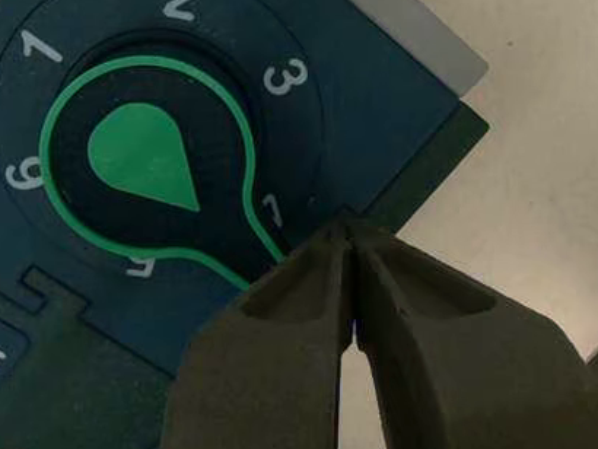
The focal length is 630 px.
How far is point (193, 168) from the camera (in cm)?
12.7
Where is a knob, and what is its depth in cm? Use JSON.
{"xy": [145, 159], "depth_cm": 12.5}
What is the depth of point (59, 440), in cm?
16.5
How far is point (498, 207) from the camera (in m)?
0.261
